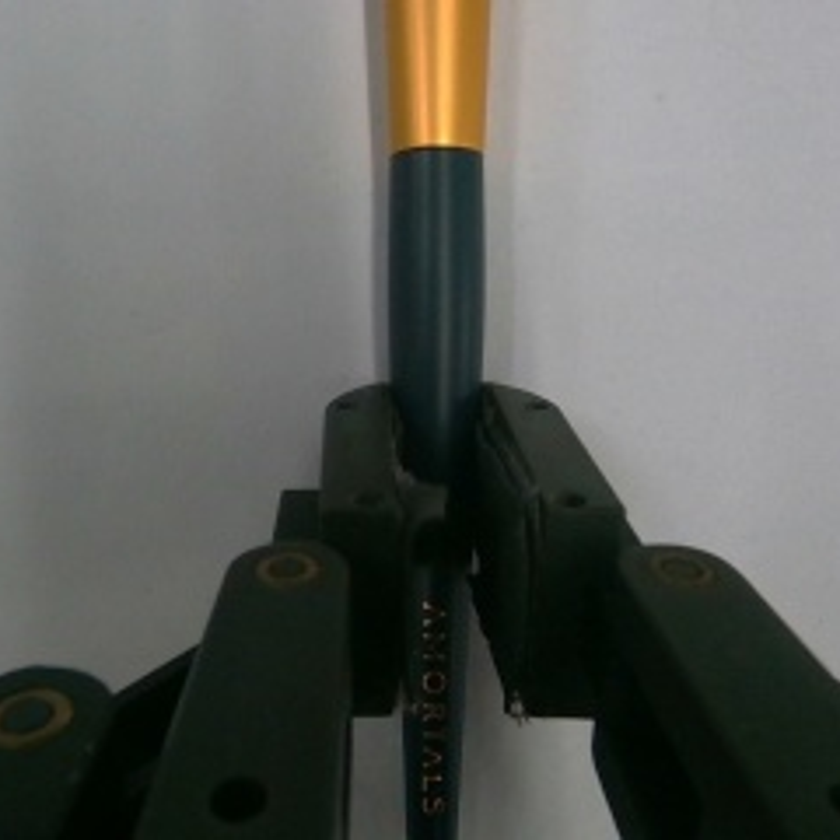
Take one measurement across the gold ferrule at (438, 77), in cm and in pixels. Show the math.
True size ≈ 1.0 cm
Endpoints: (390, 77), (484, 77)
Size in the image = 484 − 390 = 94 px
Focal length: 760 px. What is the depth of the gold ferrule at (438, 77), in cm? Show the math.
Depth = focal length × true size ÷ size in the image = 760 × 1.0 ÷ 94 = 8.1 cm
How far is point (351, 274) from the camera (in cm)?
10.8
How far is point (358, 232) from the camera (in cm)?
10.7
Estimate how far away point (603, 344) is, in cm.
10.9
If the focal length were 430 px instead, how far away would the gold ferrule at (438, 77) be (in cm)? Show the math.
Depth = focal length × true size ÷ size in the image = 430 × 1.0 ÷ 94 = 4.6 cm
